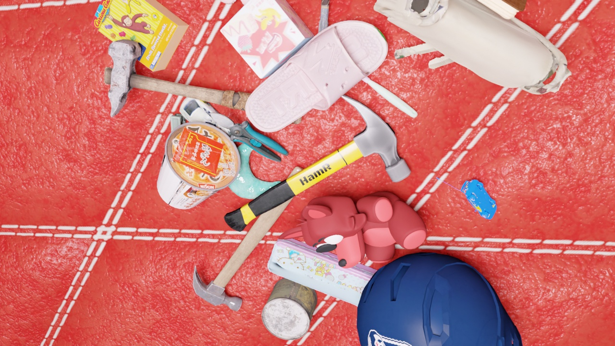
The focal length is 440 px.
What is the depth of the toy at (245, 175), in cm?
78.0
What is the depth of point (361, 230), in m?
0.641
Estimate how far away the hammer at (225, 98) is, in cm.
71.3
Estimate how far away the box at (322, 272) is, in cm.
81.1
